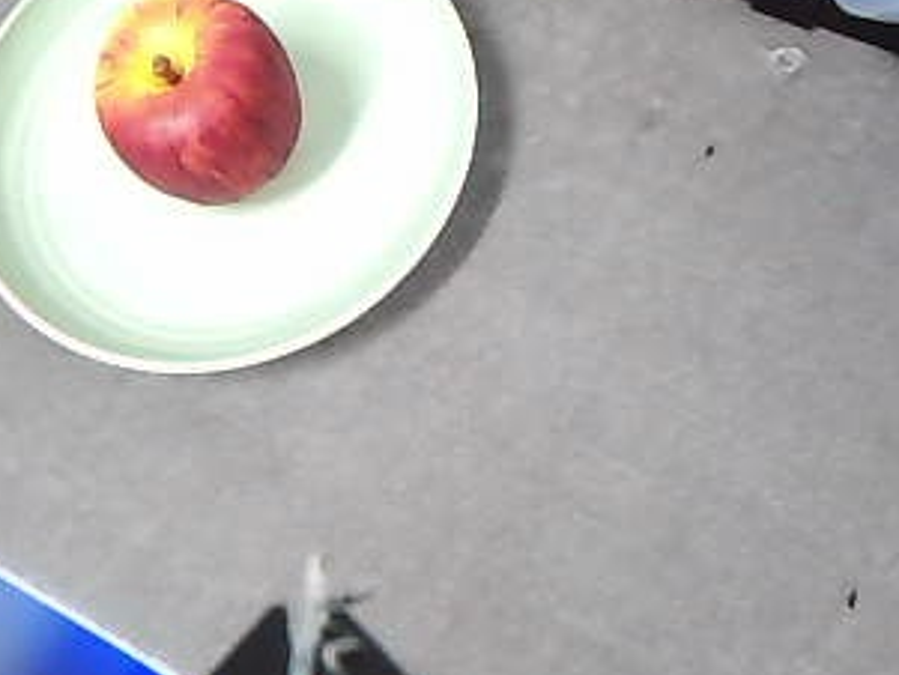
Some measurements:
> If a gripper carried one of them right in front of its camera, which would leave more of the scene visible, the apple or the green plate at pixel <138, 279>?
the apple
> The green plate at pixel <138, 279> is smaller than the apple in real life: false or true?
false
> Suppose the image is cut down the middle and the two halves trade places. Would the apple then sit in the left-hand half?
no
